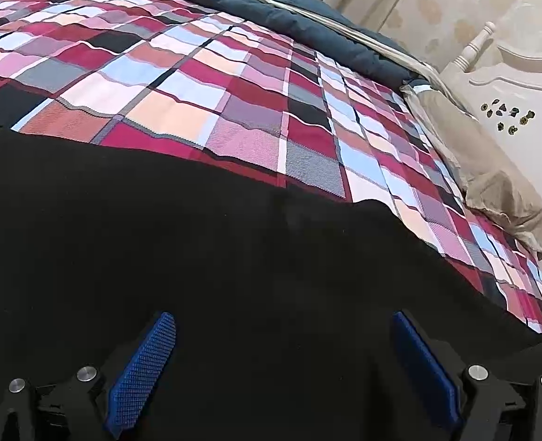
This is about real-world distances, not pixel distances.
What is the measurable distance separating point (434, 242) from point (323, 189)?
0.150m

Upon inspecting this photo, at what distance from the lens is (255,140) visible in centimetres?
24.1

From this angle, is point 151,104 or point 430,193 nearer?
point 151,104

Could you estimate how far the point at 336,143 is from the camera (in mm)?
315

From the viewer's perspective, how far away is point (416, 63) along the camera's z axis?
2.372 ft

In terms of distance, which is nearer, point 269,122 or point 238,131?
point 238,131

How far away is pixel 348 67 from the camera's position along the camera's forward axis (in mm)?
721

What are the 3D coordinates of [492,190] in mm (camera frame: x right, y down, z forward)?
(420, -64, 424)

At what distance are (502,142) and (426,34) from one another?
807mm

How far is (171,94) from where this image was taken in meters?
0.234

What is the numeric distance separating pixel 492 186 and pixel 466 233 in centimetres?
17.1

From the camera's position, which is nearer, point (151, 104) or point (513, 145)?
point (151, 104)

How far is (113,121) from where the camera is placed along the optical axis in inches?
6.99

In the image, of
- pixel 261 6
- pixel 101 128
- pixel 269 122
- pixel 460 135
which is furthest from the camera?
pixel 261 6

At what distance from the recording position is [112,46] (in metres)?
0.251

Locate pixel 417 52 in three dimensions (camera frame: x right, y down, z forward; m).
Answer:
(0.770, -0.912, 1.194)

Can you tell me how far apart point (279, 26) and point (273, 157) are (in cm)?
60.5

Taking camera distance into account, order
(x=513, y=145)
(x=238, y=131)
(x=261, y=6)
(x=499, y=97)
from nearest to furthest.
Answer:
1. (x=238, y=131)
2. (x=261, y=6)
3. (x=513, y=145)
4. (x=499, y=97)

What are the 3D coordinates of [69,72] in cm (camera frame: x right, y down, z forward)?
(-18.7, -13.9, 19.0)

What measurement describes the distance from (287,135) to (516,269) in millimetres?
476

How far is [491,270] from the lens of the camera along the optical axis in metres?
0.313

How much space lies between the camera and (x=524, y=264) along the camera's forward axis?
1.396ft

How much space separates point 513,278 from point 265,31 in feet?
2.413
